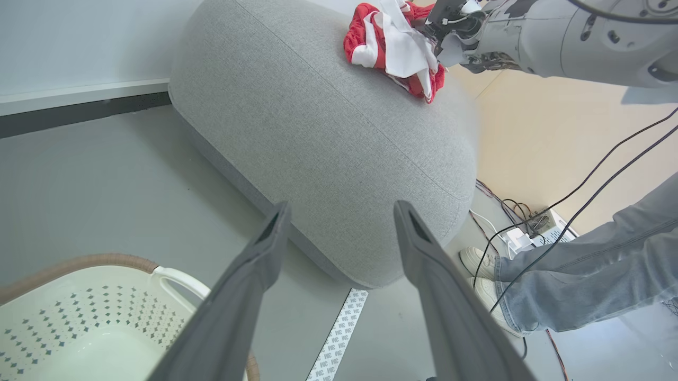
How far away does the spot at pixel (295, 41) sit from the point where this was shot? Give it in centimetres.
40.0
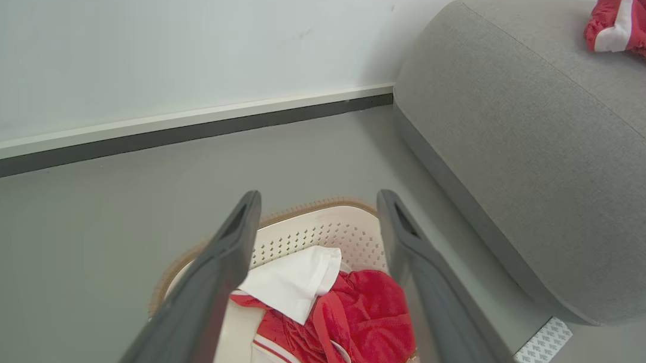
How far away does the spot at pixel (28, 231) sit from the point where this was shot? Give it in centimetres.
42.6
